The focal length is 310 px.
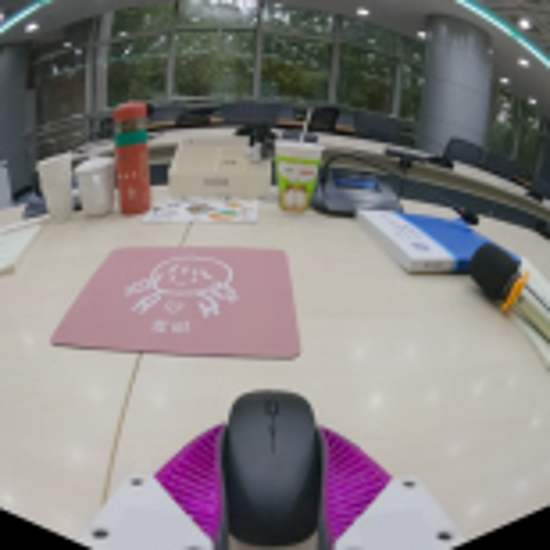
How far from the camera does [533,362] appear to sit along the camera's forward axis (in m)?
0.276

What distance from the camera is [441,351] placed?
28.9 centimetres

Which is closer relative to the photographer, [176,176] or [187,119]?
[176,176]

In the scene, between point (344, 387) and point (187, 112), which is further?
point (187, 112)

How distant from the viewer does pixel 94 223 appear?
20.96 inches

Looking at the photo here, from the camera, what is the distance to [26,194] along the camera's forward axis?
3551 millimetres

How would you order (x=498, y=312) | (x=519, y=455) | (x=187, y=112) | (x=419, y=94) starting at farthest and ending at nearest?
(x=419, y=94), (x=187, y=112), (x=498, y=312), (x=519, y=455)

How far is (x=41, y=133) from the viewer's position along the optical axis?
3.564 m

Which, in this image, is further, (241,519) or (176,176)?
(176,176)

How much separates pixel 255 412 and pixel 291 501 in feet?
0.183

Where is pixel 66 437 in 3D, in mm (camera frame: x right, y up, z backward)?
(-162, -119, -174)

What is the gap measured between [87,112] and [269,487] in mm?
5330

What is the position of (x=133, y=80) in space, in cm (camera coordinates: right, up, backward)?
(-215.4, 314.1, -378.2)

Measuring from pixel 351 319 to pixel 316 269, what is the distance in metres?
0.106

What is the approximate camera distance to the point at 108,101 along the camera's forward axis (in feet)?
12.683

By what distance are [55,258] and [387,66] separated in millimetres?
5736

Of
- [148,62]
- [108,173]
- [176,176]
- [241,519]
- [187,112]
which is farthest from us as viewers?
[148,62]

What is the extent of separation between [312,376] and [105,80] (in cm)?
544.1

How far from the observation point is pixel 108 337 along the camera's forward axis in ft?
0.892

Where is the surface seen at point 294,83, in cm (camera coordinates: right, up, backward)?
(31.7, 311.3, -434.4)

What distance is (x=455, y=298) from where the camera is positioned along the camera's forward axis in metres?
0.382

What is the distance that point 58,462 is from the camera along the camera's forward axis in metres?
0.154

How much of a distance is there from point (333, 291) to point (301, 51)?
17.057 ft
